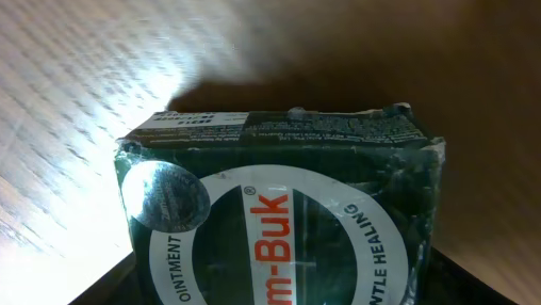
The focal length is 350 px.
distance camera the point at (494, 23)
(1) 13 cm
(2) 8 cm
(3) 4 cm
2
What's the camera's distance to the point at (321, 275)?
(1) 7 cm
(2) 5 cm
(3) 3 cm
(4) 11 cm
1
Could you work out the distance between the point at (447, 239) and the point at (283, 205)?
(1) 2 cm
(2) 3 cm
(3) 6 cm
3
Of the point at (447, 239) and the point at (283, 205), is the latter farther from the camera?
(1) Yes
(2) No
2
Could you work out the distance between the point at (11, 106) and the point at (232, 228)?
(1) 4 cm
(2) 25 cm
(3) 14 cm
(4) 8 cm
4
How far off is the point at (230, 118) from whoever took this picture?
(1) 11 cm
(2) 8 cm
2
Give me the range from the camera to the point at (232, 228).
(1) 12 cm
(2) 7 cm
2
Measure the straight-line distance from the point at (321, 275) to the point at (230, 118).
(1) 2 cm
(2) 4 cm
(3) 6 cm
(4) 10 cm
2
